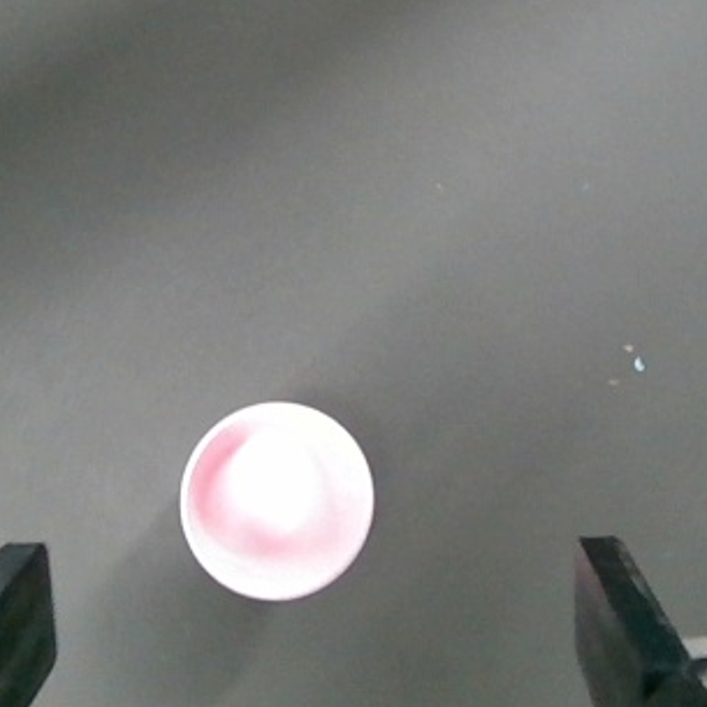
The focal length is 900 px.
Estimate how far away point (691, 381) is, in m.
0.505
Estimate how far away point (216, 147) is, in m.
0.466
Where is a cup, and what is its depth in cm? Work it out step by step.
Pixel: (279, 501)
Endpoints: (232, 590), (320, 414)
Span in pixels = sqrt((320 - 232)^2 + (590 - 414)^2) = 197 px
Physical span: about 7.5 cm
Depth = focal length * physical span / span in pixels = 900 * 7.5 / 197 = 34.3 cm
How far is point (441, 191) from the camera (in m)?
0.492
